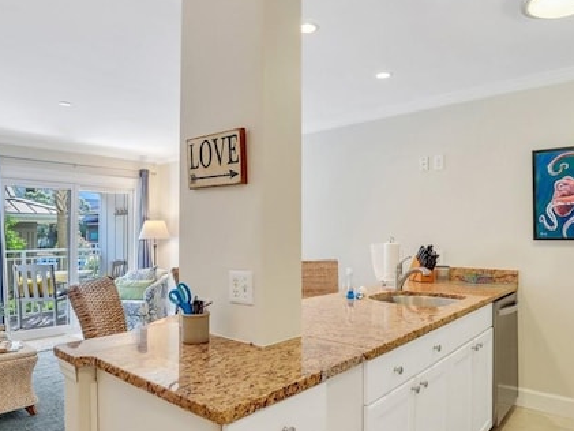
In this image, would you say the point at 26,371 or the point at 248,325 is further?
the point at 26,371

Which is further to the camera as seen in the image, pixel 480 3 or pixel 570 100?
pixel 570 100

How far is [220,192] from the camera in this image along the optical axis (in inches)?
62.0

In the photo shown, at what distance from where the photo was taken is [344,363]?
1.29 metres

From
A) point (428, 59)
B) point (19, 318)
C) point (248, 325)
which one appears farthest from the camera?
point (19, 318)

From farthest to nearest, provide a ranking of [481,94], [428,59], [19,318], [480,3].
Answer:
[19,318], [481,94], [428,59], [480,3]

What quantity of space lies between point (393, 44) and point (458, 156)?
51.2 inches

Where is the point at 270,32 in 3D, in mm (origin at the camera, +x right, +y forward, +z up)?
(-58, 1495, 628)

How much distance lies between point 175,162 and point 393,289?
4.51m

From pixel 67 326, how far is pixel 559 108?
602 cm

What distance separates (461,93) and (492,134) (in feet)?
1.37

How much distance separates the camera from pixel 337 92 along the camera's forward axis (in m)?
3.55

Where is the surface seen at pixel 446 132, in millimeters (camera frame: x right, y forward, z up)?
(1333, 3659, 687)

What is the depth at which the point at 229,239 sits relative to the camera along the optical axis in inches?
60.5

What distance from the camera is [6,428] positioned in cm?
279

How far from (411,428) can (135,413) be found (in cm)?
109

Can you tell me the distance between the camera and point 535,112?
325 cm

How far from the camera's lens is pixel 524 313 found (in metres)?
3.25

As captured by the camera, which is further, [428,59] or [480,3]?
[428,59]

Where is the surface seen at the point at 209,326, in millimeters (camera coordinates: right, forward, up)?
(-283, 1542, -404)

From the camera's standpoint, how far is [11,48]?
2.70 metres

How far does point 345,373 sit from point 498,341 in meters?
1.84

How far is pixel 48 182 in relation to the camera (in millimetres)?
5615
